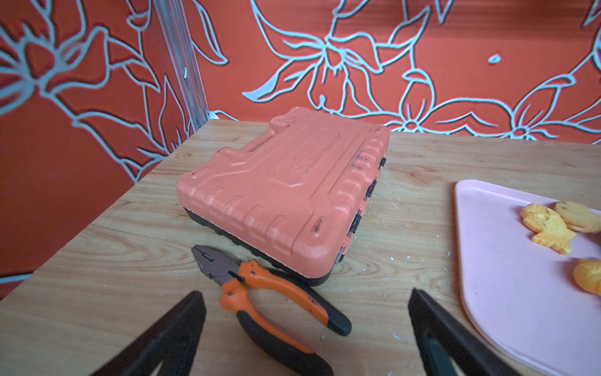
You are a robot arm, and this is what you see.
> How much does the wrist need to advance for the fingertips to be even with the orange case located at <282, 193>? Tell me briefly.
125mm.
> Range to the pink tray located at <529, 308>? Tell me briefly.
Roughly 185mm.
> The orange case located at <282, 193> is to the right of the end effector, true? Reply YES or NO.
NO
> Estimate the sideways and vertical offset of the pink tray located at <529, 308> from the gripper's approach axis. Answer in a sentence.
It's 199mm to the right and 89mm down.
